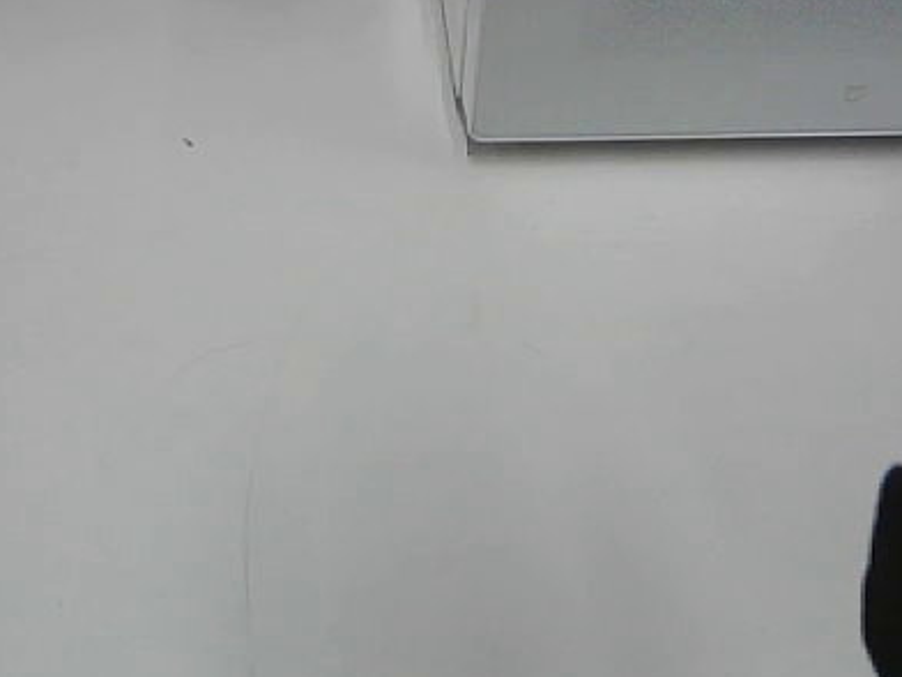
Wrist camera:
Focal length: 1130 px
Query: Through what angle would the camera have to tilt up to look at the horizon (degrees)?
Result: 50 deg.
